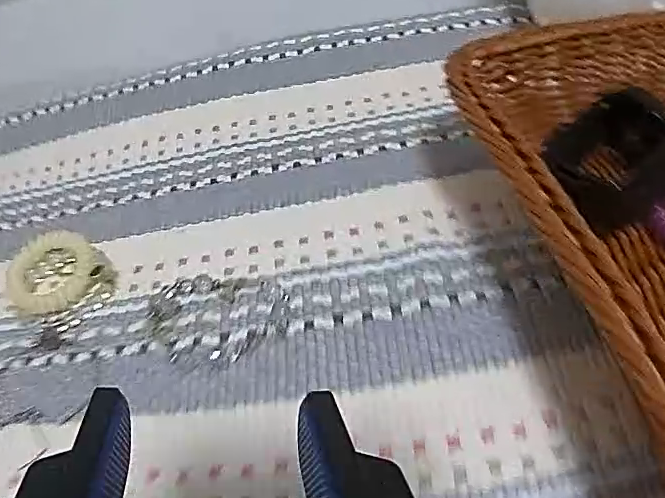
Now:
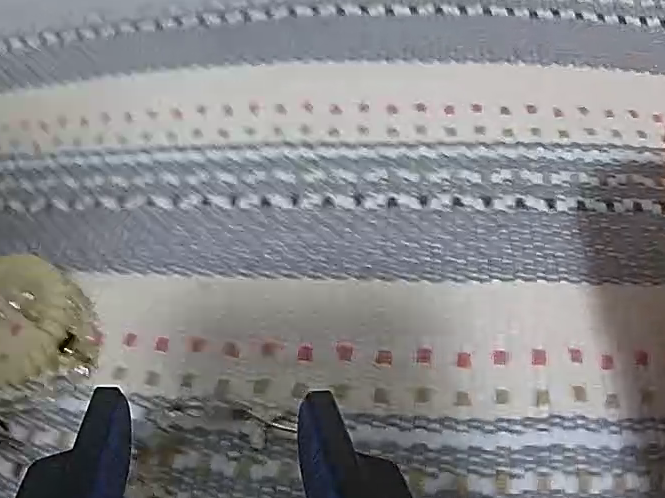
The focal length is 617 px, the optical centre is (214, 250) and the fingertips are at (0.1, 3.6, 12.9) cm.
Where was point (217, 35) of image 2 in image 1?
[164, 91]
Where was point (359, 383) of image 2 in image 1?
[290, 256]
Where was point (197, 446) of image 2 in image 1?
[193, 310]
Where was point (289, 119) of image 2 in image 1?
[222, 133]
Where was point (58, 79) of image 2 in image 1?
[51, 137]
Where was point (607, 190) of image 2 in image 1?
[442, 129]
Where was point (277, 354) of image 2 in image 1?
[235, 253]
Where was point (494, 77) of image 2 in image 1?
[359, 82]
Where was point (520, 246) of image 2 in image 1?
[385, 170]
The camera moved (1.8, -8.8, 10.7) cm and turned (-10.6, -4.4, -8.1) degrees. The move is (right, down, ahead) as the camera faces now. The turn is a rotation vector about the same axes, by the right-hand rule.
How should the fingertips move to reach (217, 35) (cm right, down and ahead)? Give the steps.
Match in image 1: (164, 91)
Lens distortion: small
Without the rotation = (164, 91) rotated by (10.6, 4.4, 8.1) degrees = (243, -40)
Parallax in y = -40 - 35 = -75 px
Pixels from centre = -40 - 250 = -290 px
Depth = (focal length * move down - pixels from centre * move ahead) / parallax = (617 * (-8.8) - (-290) * 10.7) / (-75) = (-5429.6 - (-3103)) / (-75) = -2326.6 / (-75) = 31.0 cm
Right of the camera ≈ 0.2 cm
Down from the camera ≈ -11.3 cm
From the fingertips = (right, down, depth) - fingertips = (0.2, -11.3, 31.0) - (0.1, 3.6, 12.9) = (0.1, -14.9, 18.1) cm
Between the fingers? no
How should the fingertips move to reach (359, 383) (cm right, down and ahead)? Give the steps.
Match in image 1: (290, 256)
Lens distortion: small
Without the rotation = (290, 256) rotated by (10.6, 4.4, 8.1) degrees = (347, 155)
Parallax in y = 155 - 383 = -228 px
Pixels from centre = 155 - 250 = -95 px
Depth = (focal length * move down - pixels from centre * move ahead) / parallax = (617 * (-8.8) - (-95) * 10.7) / (-228) = (-5429.6 - (-1016.5)) / (-228) = -4413.1 / (-228) = 19.4 cm
Right of the camera ≈ 4.7 cm
Down from the camera ≈ 4.3 cm
From the fingertips = (right, down, depth) - fingertips = (4.7, 4.3, 19.4) - (0.1, 3.6, 12.9) = (4.6, 0.7, 6.5) cm
Between the fingers? no
